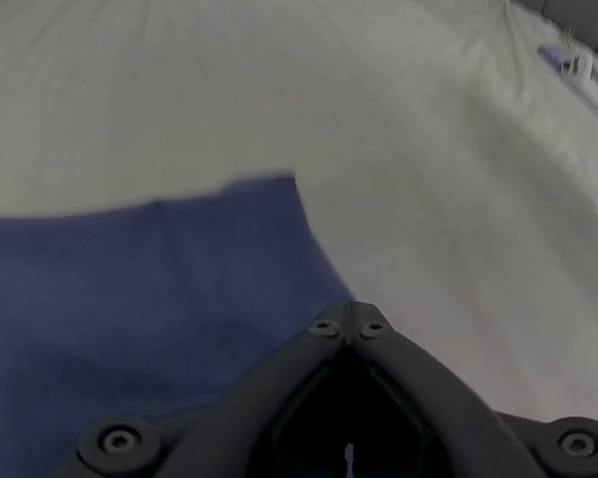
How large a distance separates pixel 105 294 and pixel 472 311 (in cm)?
19.8

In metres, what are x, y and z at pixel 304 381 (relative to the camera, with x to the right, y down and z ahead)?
(0.000, 0.035, 0.078)

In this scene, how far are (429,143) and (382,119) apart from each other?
0.149 ft

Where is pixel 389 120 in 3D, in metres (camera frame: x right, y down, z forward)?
(0.076, -0.100, 0.262)

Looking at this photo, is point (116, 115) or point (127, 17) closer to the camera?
point (116, 115)

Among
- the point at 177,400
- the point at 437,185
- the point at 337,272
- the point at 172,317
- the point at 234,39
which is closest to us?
the point at 177,400

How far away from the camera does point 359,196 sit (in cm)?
21.5

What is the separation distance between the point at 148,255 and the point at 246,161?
92mm

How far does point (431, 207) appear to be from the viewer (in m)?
0.214

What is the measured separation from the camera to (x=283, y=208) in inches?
8.01

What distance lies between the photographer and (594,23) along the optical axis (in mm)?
363

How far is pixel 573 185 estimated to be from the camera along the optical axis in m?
0.238

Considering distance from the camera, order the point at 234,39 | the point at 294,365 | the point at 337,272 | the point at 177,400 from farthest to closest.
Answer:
the point at 234,39 > the point at 337,272 > the point at 177,400 > the point at 294,365

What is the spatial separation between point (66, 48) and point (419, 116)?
1.303 ft

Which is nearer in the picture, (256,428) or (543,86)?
(256,428)

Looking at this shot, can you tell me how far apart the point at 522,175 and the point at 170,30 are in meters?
0.404

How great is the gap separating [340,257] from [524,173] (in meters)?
0.190

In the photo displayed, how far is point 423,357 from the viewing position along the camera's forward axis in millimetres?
80

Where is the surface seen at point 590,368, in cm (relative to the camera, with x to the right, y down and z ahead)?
(17.6, 9.7, 15.0)

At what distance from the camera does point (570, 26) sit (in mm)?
415

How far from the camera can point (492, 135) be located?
0.874 ft

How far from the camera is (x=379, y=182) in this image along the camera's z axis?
0.732ft

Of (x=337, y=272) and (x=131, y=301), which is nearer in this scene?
(x=131, y=301)
